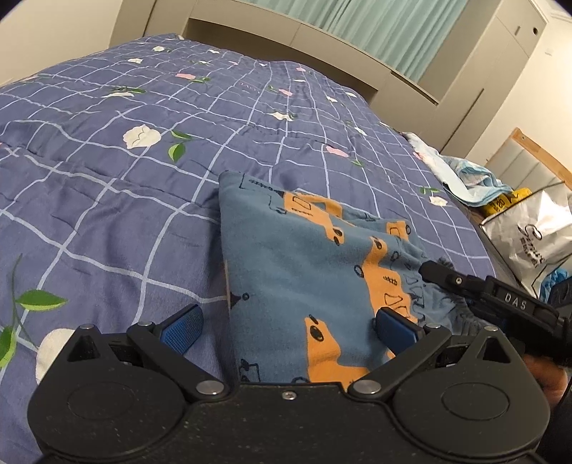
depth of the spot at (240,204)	16.6 centimetres
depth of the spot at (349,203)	28.1 centimetres
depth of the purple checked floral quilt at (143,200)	17.8 centimetres
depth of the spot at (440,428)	4.1 centimetres
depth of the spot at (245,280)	13.5 centimetres
